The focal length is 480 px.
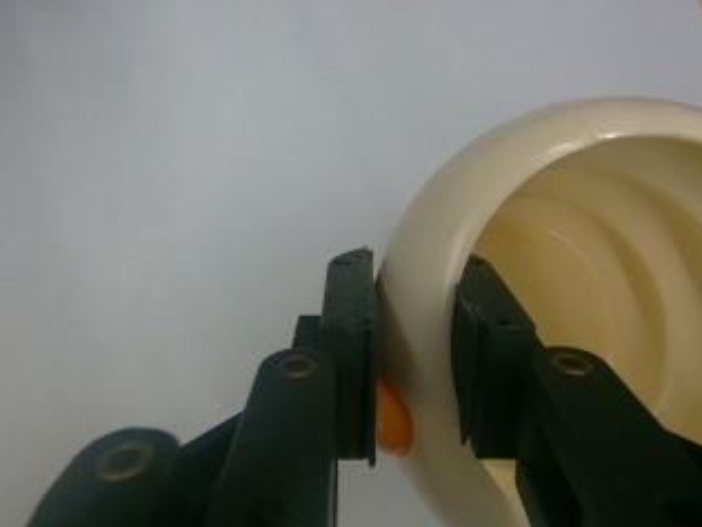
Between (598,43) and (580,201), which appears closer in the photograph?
(580,201)

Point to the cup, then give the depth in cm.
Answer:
(658, 263), 15.7 cm

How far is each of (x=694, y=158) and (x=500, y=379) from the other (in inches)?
3.34

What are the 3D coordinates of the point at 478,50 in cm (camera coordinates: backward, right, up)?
(-24.4, 6.5, 10.9)

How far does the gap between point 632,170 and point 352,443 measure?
105 mm

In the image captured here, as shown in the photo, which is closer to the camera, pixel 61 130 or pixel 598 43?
pixel 61 130

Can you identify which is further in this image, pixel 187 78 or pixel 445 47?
pixel 445 47

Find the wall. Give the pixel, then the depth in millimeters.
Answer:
(414,287), 90 millimeters

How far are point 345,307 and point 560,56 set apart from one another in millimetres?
233

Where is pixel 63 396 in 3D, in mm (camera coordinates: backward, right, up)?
(-187, -110, -51)

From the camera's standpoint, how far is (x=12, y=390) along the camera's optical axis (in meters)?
0.18

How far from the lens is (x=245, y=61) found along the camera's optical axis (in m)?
0.23

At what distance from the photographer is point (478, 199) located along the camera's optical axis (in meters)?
0.09

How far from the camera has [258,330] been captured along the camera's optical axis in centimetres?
20.1

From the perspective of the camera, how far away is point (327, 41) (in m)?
0.23

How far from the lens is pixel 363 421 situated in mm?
76

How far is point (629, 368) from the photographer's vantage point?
0.549ft

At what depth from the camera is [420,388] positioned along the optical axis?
0.09 metres

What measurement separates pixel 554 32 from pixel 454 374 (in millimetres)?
237
